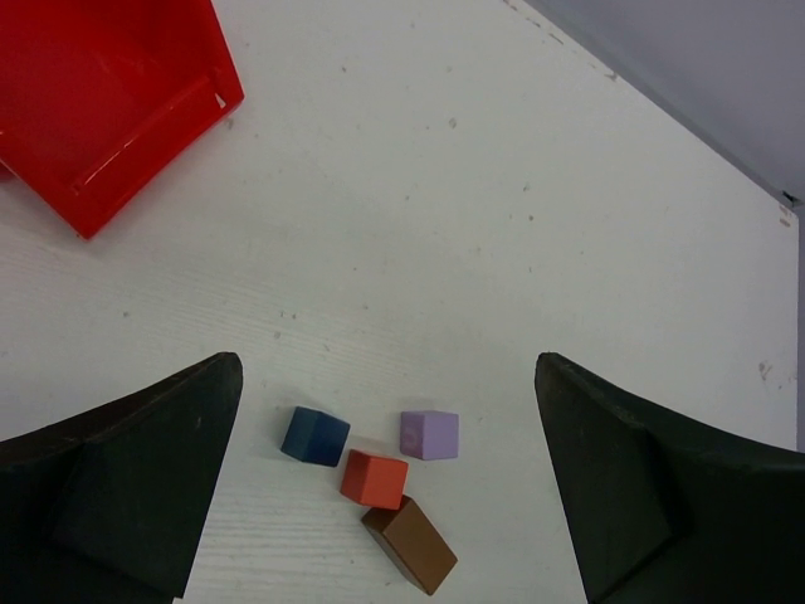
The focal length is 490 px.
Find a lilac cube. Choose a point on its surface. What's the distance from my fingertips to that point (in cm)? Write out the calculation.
Where the fingertips would meet: pixel (383, 387), depth ≈ 14.8 cm
Lilac cube: pixel (429, 433), depth ≈ 32.8 cm
Forward = object depth - fingertip depth = 32.8 - 14.8 = 18.0 cm
Right of the fingertips ≈ 2.1 cm
Down from the fingertips ≈ 6.1 cm
Distance = √(forward² + right² + down²) = √(18.0² + 2.1² + 6.1²) = 19.1 cm
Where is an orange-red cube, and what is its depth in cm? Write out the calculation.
Pixel: (372, 483)
Edges: (345, 474), (402, 487)
Apparent span = √((402 - 345)² + (487 - 474)²) = 58 px
Actual span ≈ 3.8 cm
Distance = focal length · actual span / apparent span = 490 · 3.8 / 58 = 32.1 cm
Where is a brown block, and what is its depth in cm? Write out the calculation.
Pixel: (404, 531)
Edges: (391, 559), (432, 527)
Apparent span = √((432 - 391)² + (559 - 527)²) = 52 px
Actual span ≈ 3.4 cm
Distance = focal length · actual span / apparent span = 490 · 3.4 / 52 = 32.0 cm
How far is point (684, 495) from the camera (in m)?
0.070
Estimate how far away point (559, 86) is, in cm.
47.3
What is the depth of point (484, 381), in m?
0.396
